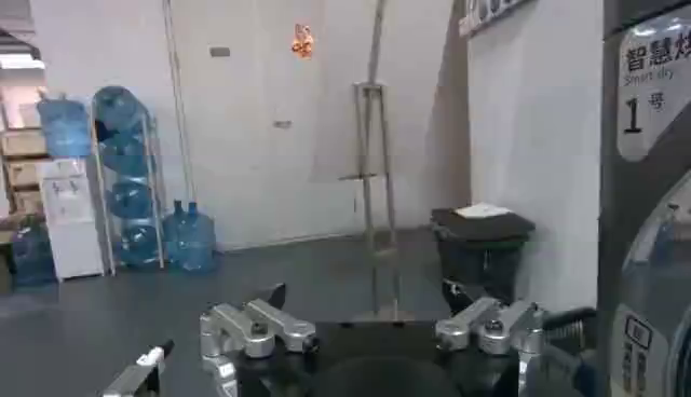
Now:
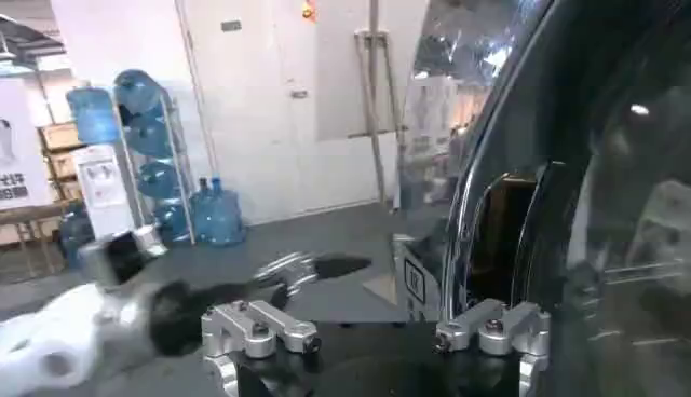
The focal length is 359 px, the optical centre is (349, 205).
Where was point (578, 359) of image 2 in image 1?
out of view
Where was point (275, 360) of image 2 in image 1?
on the gripper
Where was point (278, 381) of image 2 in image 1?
on the gripper
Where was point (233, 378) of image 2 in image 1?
on the gripper
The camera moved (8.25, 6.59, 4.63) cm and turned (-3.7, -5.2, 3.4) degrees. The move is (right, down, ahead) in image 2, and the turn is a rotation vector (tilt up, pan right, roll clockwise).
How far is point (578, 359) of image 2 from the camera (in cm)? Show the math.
Match in image 1: out of view, so can't triangulate
Estimated depth ≈ 20.4 cm
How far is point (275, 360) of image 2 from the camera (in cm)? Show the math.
Match in image 1: it moves with the camera, so can't triangulate
Estimated depth ≈ 12.4 cm
